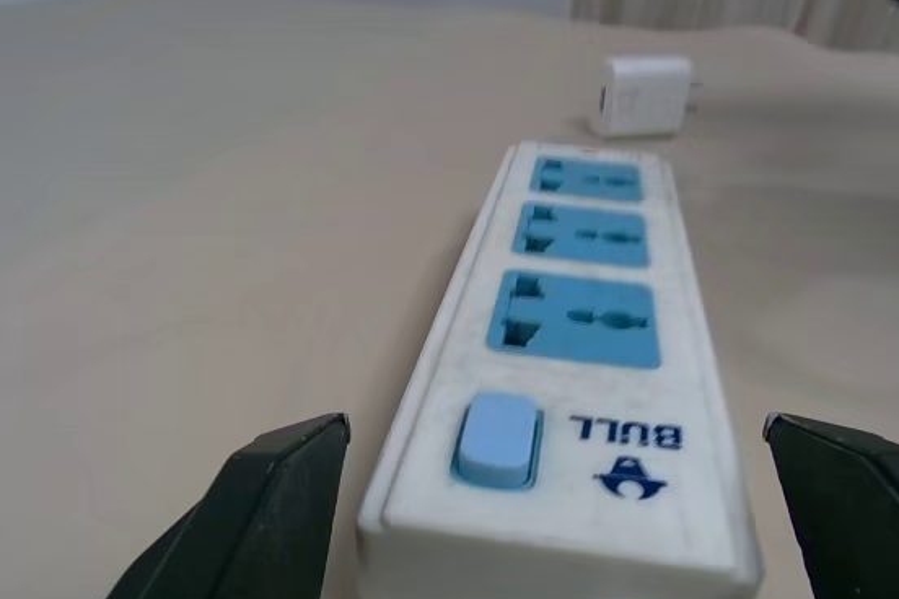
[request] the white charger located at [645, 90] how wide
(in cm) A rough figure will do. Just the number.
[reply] 4
